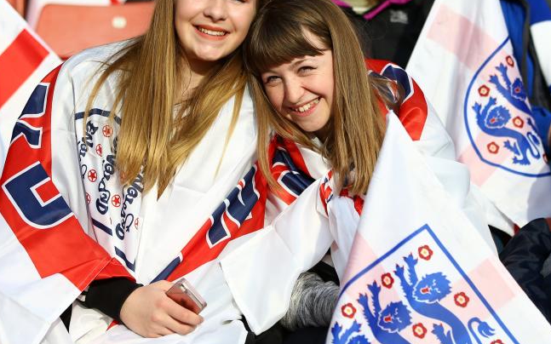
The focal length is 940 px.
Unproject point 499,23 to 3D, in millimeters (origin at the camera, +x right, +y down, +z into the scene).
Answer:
(830, -550, 3489)

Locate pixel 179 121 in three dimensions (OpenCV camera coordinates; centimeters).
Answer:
(-30, -16, 295)

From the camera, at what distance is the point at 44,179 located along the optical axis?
9.12 feet

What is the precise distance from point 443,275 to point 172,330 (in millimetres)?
783

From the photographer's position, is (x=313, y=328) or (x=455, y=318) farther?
(x=313, y=328)

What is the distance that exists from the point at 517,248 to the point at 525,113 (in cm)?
72

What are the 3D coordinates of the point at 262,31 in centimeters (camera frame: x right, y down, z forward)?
(-4, -43, 291)

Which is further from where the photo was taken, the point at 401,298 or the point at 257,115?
the point at 257,115

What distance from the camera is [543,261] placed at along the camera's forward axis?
284 cm

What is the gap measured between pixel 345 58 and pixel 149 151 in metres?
0.66

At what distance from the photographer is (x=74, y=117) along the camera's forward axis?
9.43 feet

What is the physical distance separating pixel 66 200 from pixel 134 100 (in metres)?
0.37

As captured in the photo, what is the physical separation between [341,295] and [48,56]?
177cm

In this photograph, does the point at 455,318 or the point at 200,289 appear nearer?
the point at 455,318

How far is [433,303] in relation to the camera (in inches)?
90.9

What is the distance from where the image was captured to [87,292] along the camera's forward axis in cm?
272

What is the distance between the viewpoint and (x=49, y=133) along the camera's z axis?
284cm

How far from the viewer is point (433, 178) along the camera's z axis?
2.33 m

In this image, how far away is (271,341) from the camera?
2.72 m

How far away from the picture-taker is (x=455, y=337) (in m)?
2.29

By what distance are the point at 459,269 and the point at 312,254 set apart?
565 mm
